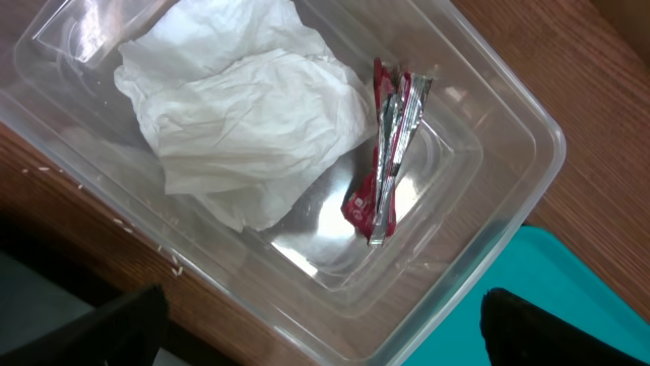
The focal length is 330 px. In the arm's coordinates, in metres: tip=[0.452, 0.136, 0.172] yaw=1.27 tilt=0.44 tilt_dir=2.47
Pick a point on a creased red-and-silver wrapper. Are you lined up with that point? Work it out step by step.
Creased red-and-silver wrapper: at (402, 86)
Where the gripper would land: (288, 215)
Error right in the image ≈ 0.061 m
Error up in the image ≈ 0.086 m
Image right, in the arm's axes = (cos(yaw), sin(yaw)) = (cos(1.27), sin(1.27)) = (0.296, 0.955)
Image up, in the arm's axes = (-sin(yaw), cos(yaw)) = (-0.955, 0.296)
Move = error right * image right + error up * image up = 0.061 * (0.296, 0.955) + 0.086 * (-0.955, 0.296) = (-0.064, 0.084) m
Goal = tip + move = (0.452, 0.136) + (-0.064, 0.084) = (0.388, 0.220) m
Length of the move = sqrt((-0.064)^2 + 0.084^2) = 0.106 m
Lined up (within 0.02 m)? 0.106 >= 0.02, so no
